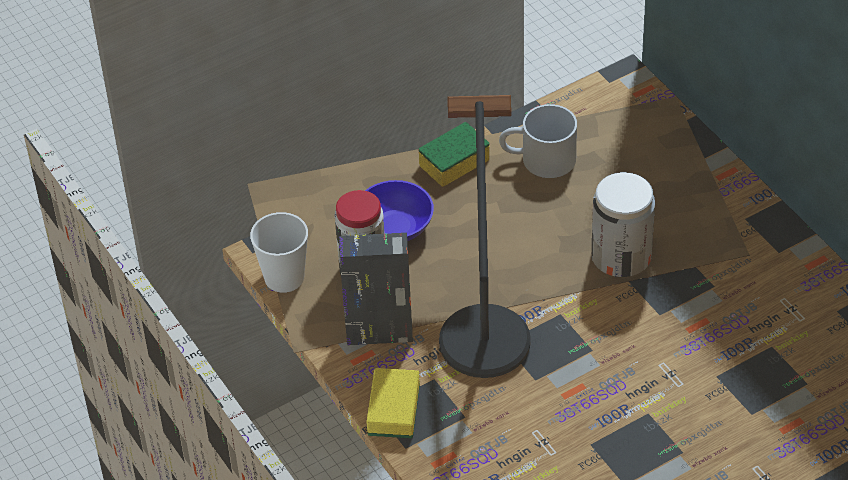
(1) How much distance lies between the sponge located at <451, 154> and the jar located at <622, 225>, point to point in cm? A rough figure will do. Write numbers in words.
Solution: thirty-four centimetres
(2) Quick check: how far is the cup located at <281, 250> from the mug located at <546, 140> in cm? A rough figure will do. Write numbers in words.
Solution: forty-seven centimetres
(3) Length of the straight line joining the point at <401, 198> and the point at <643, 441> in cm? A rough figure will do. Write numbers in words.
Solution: fifty-seven centimetres
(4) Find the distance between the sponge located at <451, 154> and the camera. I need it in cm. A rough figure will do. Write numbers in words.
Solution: three hundred fifty centimetres
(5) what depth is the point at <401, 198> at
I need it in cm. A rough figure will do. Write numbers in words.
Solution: three hundred forty-seven centimetres
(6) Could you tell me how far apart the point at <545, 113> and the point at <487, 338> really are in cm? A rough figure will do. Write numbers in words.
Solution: forty-three centimetres
